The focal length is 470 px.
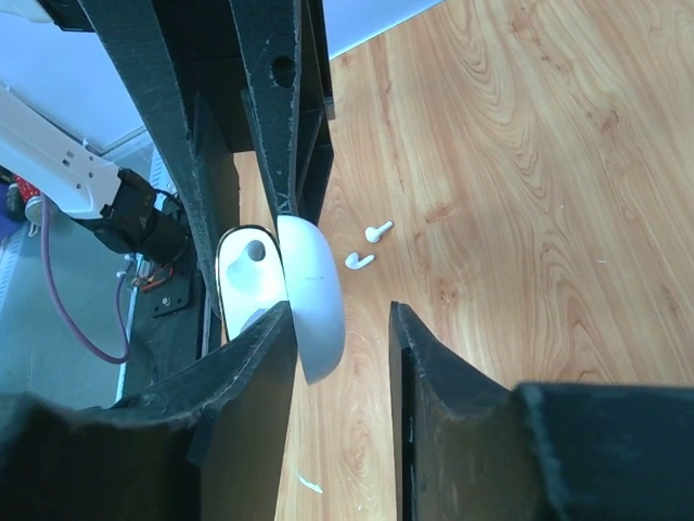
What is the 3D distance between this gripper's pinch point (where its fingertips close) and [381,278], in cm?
33.7

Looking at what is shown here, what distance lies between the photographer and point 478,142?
496mm

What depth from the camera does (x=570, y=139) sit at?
0.447m

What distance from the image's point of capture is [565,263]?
0.401 metres

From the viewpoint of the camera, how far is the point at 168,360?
57.9 cm

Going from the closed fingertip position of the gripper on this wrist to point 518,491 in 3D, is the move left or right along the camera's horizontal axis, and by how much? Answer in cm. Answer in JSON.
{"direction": "right", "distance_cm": 1.7}

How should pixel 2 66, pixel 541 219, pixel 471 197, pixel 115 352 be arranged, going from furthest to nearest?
pixel 2 66, pixel 115 352, pixel 471 197, pixel 541 219

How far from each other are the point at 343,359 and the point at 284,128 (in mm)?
348

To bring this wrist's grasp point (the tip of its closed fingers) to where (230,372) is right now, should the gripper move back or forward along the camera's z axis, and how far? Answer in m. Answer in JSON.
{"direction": "back", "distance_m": 0.059}

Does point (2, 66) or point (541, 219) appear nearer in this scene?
point (541, 219)

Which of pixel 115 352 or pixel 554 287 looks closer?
pixel 554 287

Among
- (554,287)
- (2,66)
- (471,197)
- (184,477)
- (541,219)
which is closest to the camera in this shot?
(184,477)

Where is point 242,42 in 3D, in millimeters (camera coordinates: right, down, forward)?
(-31, -65, 138)

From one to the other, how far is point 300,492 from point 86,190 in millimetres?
386

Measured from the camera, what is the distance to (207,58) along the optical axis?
0.535ft

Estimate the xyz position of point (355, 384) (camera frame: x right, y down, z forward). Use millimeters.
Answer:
(8, 120, 449)

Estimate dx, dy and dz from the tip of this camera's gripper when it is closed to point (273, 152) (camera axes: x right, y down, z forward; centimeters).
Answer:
(-2.1, -5.2, 0.1)

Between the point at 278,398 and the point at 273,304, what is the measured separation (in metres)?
0.032

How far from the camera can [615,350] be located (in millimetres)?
356

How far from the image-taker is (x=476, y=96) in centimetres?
52.3

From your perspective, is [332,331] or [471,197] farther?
[471,197]

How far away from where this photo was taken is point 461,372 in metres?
0.087

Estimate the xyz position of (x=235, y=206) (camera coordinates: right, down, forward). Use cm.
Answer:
(-4.5, -2.2, 19.1)

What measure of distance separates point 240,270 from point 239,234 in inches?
0.48

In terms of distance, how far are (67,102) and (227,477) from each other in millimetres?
905

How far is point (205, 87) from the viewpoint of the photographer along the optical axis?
17.2cm

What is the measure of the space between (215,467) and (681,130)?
476mm
